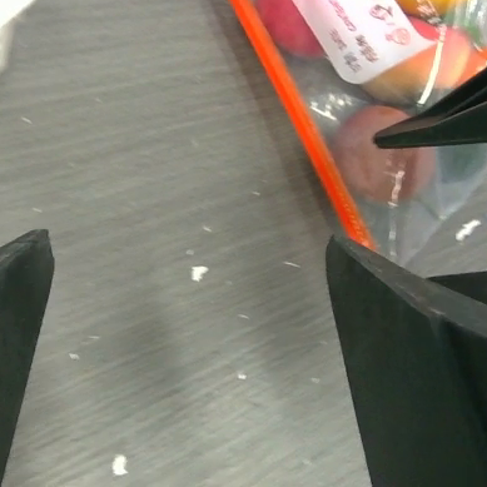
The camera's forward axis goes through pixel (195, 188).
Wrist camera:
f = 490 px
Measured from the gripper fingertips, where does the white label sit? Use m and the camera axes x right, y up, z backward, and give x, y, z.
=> [0.101, 0.114, -0.143]
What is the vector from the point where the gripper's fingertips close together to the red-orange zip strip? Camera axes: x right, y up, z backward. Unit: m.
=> [0.049, 0.108, -0.174]
